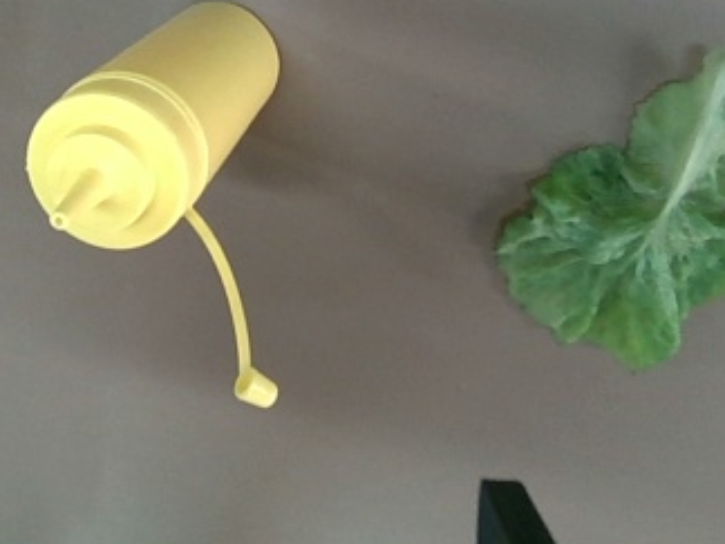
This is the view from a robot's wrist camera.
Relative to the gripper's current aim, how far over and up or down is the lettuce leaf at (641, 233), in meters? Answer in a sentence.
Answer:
Correction is 0.19 m right and 0.00 m up.
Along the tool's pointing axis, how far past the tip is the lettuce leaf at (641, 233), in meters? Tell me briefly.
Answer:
0.27 m from the fingertips.
